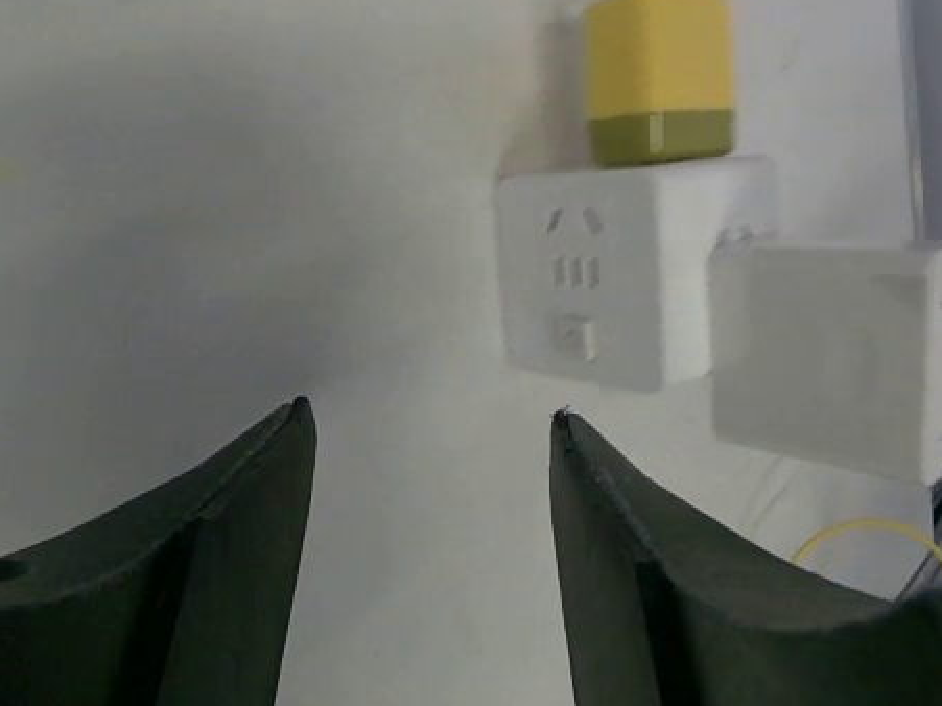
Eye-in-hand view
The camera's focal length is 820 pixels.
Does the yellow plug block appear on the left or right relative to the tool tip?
right
